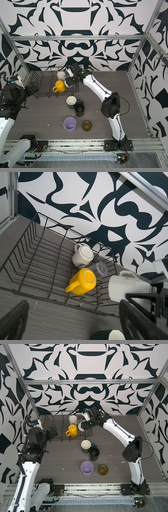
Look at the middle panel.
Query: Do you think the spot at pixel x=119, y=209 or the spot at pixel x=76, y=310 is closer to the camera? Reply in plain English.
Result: The spot at pixel x=76, y=310 is closer to the camera.
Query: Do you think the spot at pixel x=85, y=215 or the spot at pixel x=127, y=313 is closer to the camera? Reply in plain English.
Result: The spot at pixel x=127, y=313 is closer to the camera.
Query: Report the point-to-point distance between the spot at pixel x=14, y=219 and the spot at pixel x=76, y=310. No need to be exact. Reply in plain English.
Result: Estimated: 22 inches.
